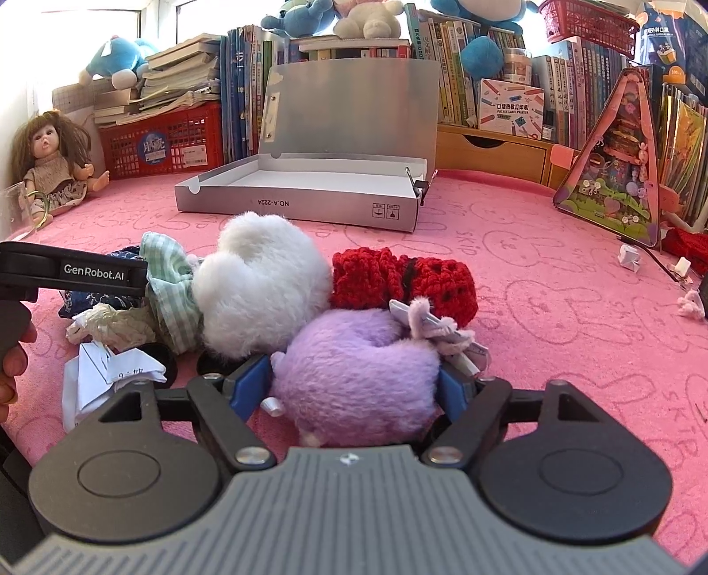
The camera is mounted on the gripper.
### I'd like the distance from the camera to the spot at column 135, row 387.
77 mm

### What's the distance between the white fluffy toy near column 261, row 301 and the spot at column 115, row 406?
93 mm

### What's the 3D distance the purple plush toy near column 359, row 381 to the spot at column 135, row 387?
78 mm

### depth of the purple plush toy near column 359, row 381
119 mm

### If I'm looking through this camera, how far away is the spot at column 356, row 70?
488 mm

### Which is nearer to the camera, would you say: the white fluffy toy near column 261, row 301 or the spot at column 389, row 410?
the spot at column 389, row 410

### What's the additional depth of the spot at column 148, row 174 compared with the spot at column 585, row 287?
394 mm

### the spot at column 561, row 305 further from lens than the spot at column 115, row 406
yes

